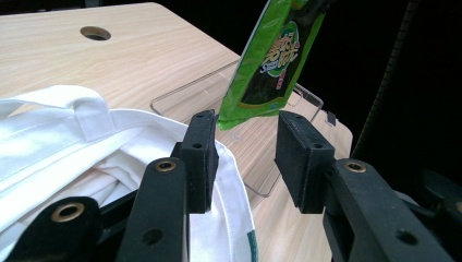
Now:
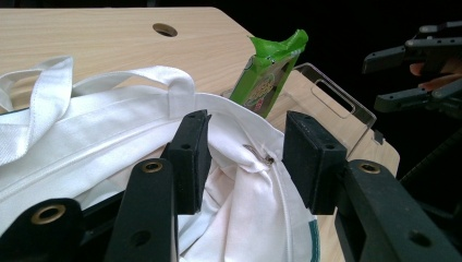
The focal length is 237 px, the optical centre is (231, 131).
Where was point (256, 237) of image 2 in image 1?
[202, 252]
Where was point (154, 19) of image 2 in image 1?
[81, 22]
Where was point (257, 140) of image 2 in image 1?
hidden
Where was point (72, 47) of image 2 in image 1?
out of view
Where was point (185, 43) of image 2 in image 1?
[121, 45]
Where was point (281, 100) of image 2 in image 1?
hidden
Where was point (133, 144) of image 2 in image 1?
[44, 178]
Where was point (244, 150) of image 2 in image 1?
hidden
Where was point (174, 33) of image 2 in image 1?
[108, 35]
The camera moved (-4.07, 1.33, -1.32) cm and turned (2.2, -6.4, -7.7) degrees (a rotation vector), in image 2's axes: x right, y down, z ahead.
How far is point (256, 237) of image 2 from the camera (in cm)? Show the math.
Same point in image 1: (202, 252)
Lens distortion: small
With the camera's turn undone = (202, 252) rotated by (-2.2, 6.4, 7.7) degrees = (212, 259)
Disparity in x = 212 - 256 = -44 px
Pixels from centre = 212 - 231 = -19 px
Depth = (focal length * move right - pixels from centre * move ahead) / disparity = (237 * (-4.07) - (-19) * (-1.32)) / (-44) = (-964.59 - 25.08) / (-44) = -989.67 / (-44) = 22.5 cm
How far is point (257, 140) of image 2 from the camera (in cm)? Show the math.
Same point in image 1: hidden, so can't triangulate
Depth ≈ 23.7 cm
